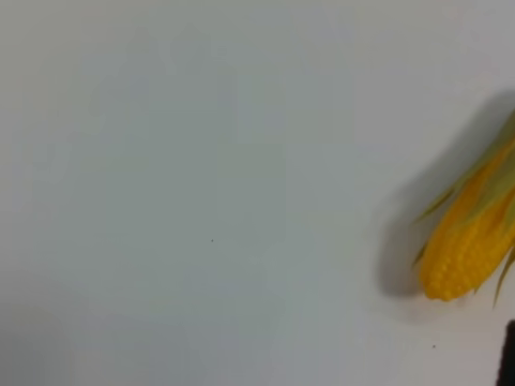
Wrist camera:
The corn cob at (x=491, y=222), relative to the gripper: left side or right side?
Right
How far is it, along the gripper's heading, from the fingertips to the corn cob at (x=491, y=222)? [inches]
9.5 inches
